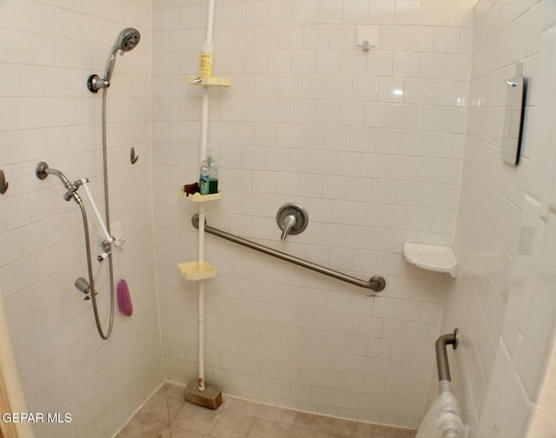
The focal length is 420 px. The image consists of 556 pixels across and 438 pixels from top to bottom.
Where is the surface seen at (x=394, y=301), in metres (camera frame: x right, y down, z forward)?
(0.55, 0.39, 1.94)

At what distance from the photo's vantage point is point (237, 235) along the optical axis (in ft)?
6.72

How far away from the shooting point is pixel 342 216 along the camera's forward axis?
1911 millimetres

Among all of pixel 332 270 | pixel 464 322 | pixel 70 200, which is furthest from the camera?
pixel 332 270

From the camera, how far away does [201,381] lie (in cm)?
221

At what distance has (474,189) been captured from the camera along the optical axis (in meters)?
1.46

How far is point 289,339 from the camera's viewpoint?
2.11m

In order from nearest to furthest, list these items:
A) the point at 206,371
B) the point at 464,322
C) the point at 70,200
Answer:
the point at 464,322 → the point at 70,200 → the point at 206,371

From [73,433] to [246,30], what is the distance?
1870 millimetres

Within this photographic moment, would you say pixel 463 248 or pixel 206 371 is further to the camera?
pixel 206 371

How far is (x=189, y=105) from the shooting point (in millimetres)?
1981

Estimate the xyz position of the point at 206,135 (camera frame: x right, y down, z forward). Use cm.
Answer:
(-33, -39, 192)

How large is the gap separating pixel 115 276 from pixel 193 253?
1.29ft

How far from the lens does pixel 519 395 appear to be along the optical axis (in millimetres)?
466

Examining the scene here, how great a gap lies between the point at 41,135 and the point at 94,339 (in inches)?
35.4

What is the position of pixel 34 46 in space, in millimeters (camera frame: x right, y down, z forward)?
(-819, -580, 1400)

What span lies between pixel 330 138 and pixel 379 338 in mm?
978

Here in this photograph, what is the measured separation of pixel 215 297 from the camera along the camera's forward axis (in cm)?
217

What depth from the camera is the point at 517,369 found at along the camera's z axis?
0.48 metres

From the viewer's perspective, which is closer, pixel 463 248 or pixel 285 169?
pixel 463 248

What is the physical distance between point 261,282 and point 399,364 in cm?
78

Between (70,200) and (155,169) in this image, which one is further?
(155,169)

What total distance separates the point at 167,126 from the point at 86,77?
47 cm
